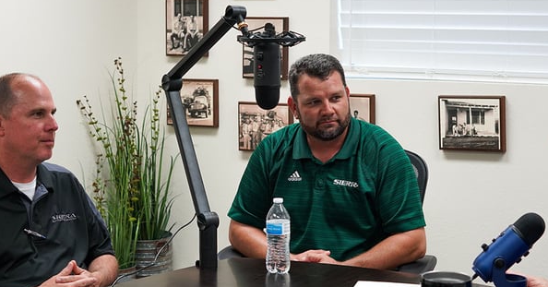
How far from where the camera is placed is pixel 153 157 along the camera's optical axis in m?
4.48

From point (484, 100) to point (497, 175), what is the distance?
36cm

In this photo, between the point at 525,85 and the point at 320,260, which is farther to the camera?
the point at 525,85

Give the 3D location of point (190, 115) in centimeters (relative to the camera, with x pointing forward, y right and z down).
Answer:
(448, -45, -15)

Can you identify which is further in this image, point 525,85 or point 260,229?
point 525,85

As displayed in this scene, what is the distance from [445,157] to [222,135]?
1.19 meters

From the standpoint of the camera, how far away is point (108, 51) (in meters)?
4.37

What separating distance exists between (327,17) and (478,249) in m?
1.35

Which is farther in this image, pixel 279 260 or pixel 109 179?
pixel 109 179

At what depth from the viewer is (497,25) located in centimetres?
392

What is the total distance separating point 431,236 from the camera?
13.3 feet

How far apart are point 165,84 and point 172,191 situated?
207 centimetres

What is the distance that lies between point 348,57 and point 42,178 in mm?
1972

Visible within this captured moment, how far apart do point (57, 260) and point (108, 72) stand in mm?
1945

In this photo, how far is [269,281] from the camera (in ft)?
7.74

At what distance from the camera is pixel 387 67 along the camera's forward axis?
4132mm

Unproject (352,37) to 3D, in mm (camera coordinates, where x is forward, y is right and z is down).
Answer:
(4190, 398, -535)

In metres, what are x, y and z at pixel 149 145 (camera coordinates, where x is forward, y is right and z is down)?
(4.56, -0.68, 0.01)

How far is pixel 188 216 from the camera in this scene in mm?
4567

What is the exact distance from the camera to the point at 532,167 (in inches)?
151

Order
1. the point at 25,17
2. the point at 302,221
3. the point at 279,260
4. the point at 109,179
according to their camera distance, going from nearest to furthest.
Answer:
the point at 279,260 → the point at 302,221 → the point at 25,17 → the point at 109,179

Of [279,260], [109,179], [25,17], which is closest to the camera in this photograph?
[279,260]

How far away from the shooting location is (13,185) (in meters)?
2.54
